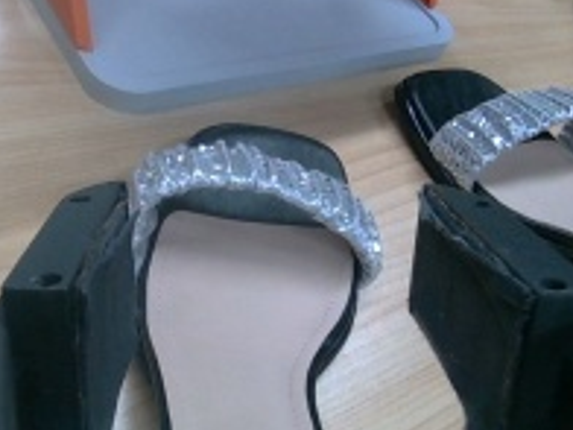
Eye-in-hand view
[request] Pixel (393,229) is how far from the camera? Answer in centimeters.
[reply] That's 29 centimeters.
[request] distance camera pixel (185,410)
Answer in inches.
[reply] Its depth is about 7 inches.
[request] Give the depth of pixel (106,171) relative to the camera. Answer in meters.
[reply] 0.25 meters from the camera.
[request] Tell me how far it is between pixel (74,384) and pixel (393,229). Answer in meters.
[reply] They're about 0.23 meters apart.
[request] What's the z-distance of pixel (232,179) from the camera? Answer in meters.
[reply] It's roughly 0.21 meters from the lens.
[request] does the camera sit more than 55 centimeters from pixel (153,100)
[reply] No.
